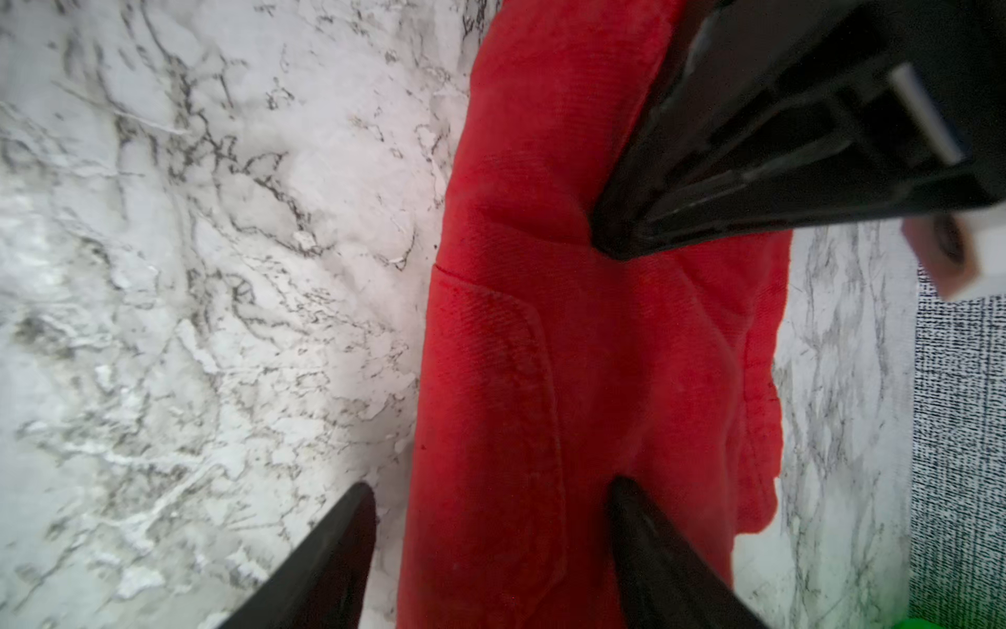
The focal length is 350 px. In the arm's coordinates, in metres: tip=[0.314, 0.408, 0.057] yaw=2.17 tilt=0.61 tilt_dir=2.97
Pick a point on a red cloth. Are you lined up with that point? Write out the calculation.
Red cloth: at (599, 365)
Going straight down, the gripper lands at: (493, 507)
Error right in the image ≈ 0.027 m
Error up in the image ≈ 0.036 m
Image right, in the arm's axes = (cos(yaw), sin(yaw)) = (cos(2.17), sin(2.17)) = (-0.564, 0.826)
Image up, in the arm's axes = (-sin(yaw), cos(yaw)) = (-0.826, -0.564)
Move = error right * image right + error up * image up = 0.027 * (-0.564, 0.826) + 0.036 * (-0.826, -0.564) = (-0.045, 0.002) m
Target = tip + move = (0.314, 0.408) + (-0.045, 0.002) = (0.269, 0.410) m
Length of the move = sqrt((-0.045)^2 + 0.002^2) = 0.045 m
Lined up (within 0.02 m)? 0.045 >= 0.02, so no
